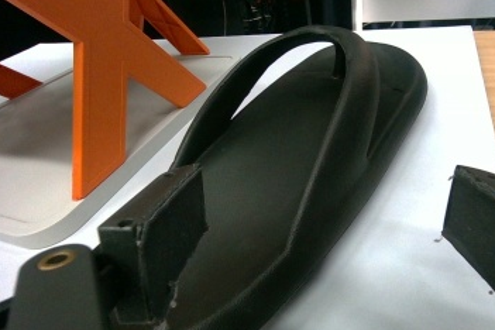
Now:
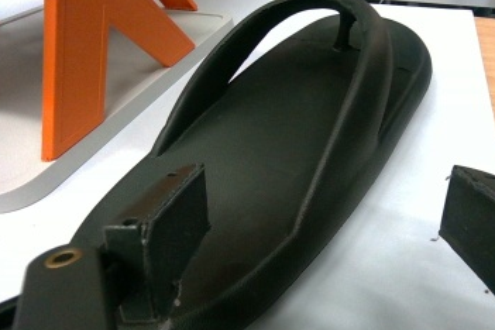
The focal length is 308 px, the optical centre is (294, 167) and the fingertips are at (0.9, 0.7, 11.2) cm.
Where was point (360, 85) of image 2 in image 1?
[343, 111]
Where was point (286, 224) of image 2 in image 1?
[280, 245]
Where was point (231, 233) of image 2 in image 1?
[230, 256]
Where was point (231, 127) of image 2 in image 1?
[234, 158]
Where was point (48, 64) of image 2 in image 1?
[77, 111]
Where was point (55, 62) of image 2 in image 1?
[82, 110]
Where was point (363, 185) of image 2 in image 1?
[356, 203]
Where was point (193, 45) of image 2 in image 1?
[205, 86]
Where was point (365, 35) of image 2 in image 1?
[350, 64]
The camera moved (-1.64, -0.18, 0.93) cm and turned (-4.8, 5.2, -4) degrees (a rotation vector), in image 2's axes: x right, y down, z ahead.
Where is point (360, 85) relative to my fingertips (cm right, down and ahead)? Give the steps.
In image 1: (343, 111)
Lens distortion: small
Without the rotation = (343, 111) rotated by (4.8, -5.2, 4) degrees = (320, 87)
Parallax in x = 320 − 360 = -40 px
Pixels from centre = 320 − 294 = 26 px
Depth = (focal length × move right − pixels from centre × move ahead) ÷ parallax = (308 × (-1.64) − 26 × 0.93) ÷ (-40) = (-505.12 − 24.18) ÷ (-40) = -529.3 ÷ (-40) = 13.2 cm
Right of the camera = (x − centre x) × depth ÷ focal length = (360 − 294) × 13.2 ÷ 308 = 2.8 cm
Down from the camera = (y − centre y) × depth ÷ focal length = (85 − 167) × 13.2 ÷ 308 = -3.5 cm
Offset = (right, down, depth) − fingertips = (2.8, -3.5, 13.2) − (0.9, 0.7, 11.2) = (1.9, -4.2, 2.0) cm
Is that point where the fingertips would close? no
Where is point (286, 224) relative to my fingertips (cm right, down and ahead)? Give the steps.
In image 1: (280, 245)
Lens distortion: small
Without the rotation = (280, 245) rotated by (4.8, -5.2, 4) degrees = (248, 217)
Parallax in x = 248 − 286 = -38 px
Pixels from centre = 248 − 294 = -46 px
Depth = (focal length × move right − pixels from centre × move ahead) ÷ parallax = (308 × (-1.64) − (-46) × 0.93) ÷ (-38) = (-505.12 − (-42.78)) ÷ (-38) = -462.34 ÷ (-38) = 12.2 cm
Right of the camera = (x − centre x) × depth ÷ focal length = (286 − 294) × 12.2 ÷ 308 = -0.3 cm
Down from the camera = (y − centre y) × depth ÷ focal length = (224 − 167) × 12.2 ÷ 308 = 2.3 cm
Offset = (right, down, depth) − fingertips = (-0.3, 2.3, 12.2) − (0.9, 0.7, 11.2) = (-1.2, 1.6, 1.0) cm
Is that point where the fingertips would close? no
